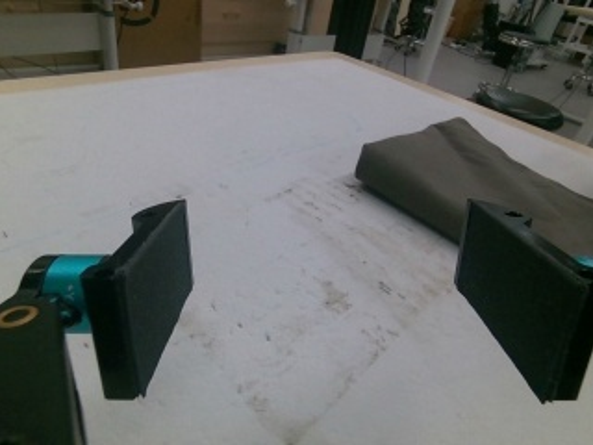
Is the mat at (451, 177) out past 0.45 m from the camera? Reply YES or NO. Answer: NO.
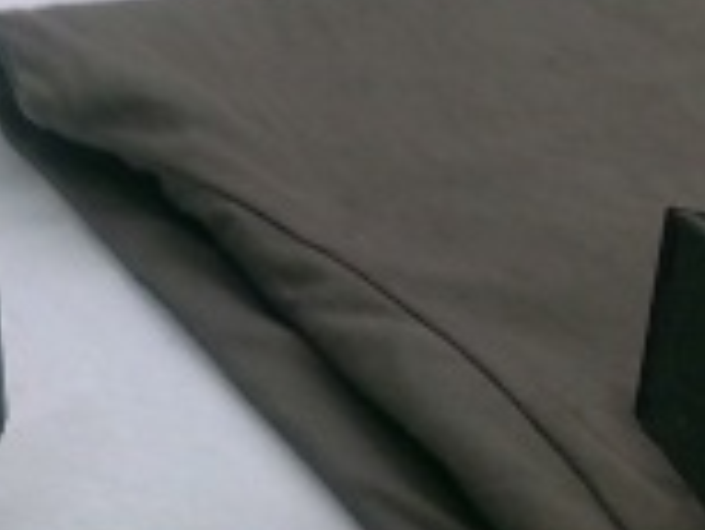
Is the cloth at (693, 62) out past 0.5 m from the camera? Reply YES or NO. Answer: NO.
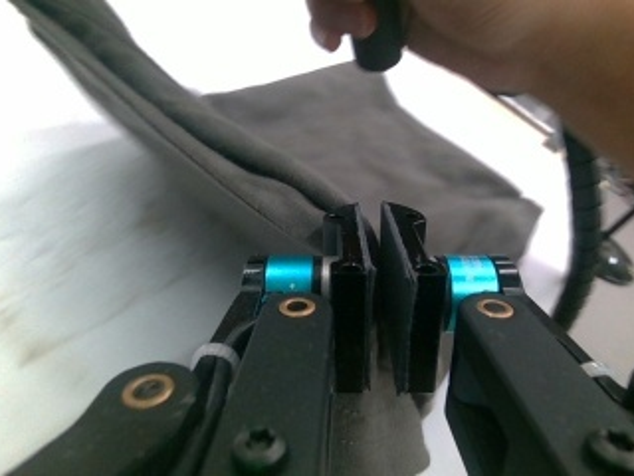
Is the fabric at (349, 139) out past 0.1 m from the camera? Reply YES or NO. Answer: YES.
